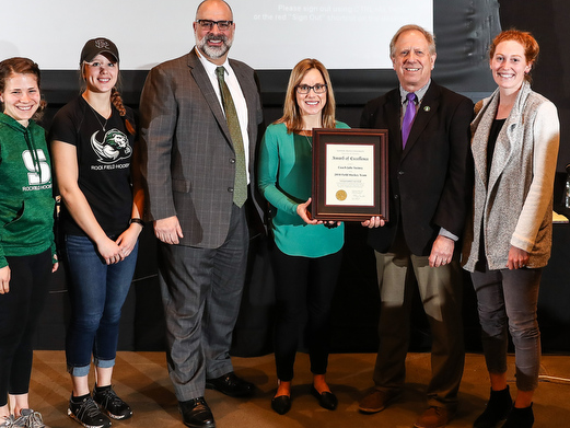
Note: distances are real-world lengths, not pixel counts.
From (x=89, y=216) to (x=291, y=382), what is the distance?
51.5 inches

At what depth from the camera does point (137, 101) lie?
467 centimetres

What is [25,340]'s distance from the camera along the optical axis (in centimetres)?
255

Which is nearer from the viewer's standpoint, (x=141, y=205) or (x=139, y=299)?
(x=141, y=205)

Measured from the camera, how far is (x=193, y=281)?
109 inches

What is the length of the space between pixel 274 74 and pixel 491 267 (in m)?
2.49

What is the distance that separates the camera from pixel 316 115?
278 centimetres

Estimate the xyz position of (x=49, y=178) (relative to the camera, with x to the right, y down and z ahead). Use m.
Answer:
(-0.90, -0.13, 2.48)

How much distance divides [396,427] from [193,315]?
98 cm

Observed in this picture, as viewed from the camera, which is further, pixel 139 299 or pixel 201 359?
pixel 139 299

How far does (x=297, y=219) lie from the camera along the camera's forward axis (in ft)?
9.03

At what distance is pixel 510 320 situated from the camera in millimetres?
2630

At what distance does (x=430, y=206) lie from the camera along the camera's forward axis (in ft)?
8.74

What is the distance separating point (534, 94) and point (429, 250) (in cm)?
72

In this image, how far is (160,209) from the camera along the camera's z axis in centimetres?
263

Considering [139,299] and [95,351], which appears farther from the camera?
[139,299]

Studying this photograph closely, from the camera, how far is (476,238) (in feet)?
8.55

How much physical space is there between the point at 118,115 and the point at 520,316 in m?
1.79

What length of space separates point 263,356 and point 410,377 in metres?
0.81

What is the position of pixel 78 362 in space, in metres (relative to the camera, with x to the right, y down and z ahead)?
(-0.87, 0.63, 2.73)

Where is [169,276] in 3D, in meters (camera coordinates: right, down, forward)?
(-0.50, 0.27, 2.81)
